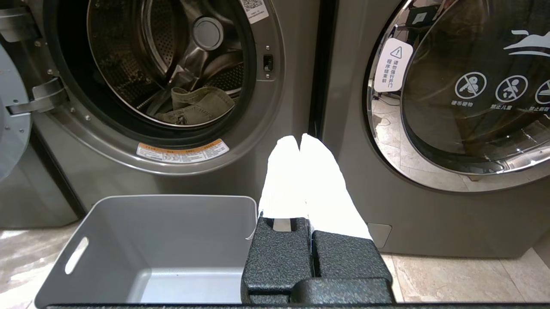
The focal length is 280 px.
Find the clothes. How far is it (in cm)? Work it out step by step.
Position in the image: (199, 103)
Opposite edges: (194, 91), (195, 124)
Apparent size = sqrt((195 - 194)^2 + (124 - 91)^2) = 33 px
Actual size: about 9.7 cm
Depth = focal length * actual size / apparent size = 280 * 9.7 / 33 = 82.3 cm
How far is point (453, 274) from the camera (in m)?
0.849
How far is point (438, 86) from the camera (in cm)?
55.8
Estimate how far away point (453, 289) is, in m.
0.815
